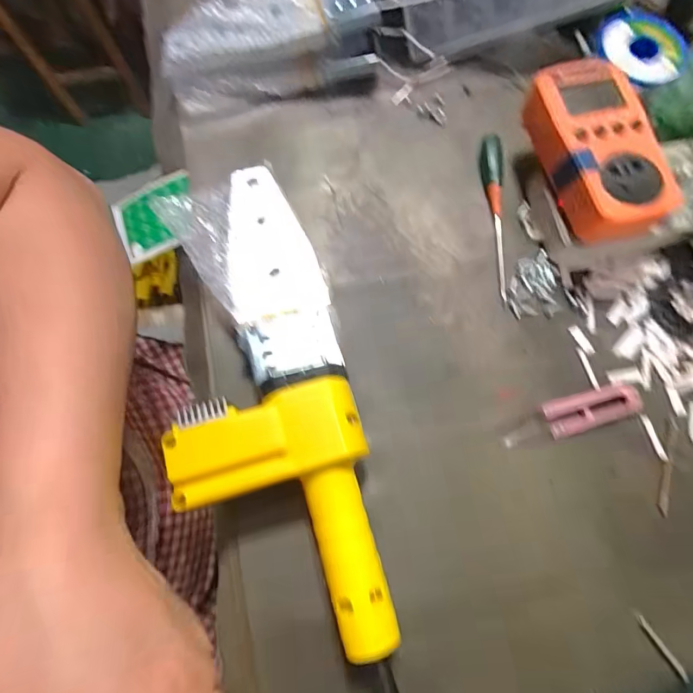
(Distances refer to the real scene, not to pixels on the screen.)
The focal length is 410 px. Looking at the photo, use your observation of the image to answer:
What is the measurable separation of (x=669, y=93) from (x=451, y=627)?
431 millimetres

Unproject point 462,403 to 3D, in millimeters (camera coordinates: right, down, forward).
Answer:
(84, 41, 298)

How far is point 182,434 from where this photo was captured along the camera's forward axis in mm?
243

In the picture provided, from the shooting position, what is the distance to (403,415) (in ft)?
0.969

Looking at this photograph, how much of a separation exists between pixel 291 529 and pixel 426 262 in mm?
221

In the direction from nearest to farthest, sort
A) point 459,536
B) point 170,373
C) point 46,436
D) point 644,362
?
point 46,436
point 459,536
point 644,362
point 170,373

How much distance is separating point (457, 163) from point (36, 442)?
348 millimetres

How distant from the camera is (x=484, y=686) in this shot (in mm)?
247

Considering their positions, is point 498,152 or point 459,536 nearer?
point 459,536

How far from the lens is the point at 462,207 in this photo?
1.115ft

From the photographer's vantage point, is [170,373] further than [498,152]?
Yes

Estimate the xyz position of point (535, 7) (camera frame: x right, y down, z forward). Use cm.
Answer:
(15.5, -27.9, 33.8)

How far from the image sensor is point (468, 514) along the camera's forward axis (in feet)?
0.911

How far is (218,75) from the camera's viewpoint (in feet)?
1.112

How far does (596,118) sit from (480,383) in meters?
0.200

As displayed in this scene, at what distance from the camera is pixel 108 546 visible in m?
0.160

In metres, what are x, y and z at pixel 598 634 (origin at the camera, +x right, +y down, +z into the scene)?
(0.158, 0.181, 0.258)

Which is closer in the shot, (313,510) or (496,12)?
(313,510)

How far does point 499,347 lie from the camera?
30.8 centimetres

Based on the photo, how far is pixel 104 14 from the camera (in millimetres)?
1088

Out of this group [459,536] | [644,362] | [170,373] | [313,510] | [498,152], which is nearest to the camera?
[313,510]

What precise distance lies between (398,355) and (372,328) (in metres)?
0.028

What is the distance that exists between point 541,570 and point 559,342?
0.158m
